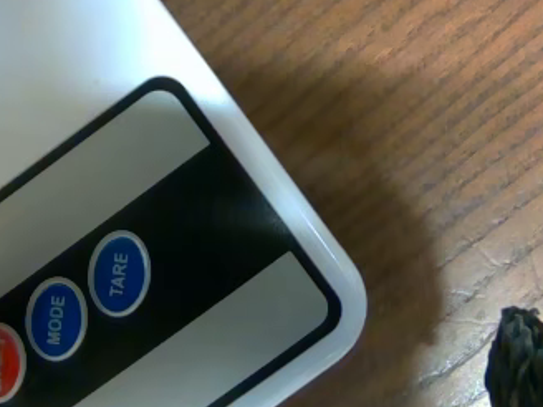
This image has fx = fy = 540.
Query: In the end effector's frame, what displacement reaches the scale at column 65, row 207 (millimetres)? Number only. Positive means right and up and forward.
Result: (-29, 24, 10)
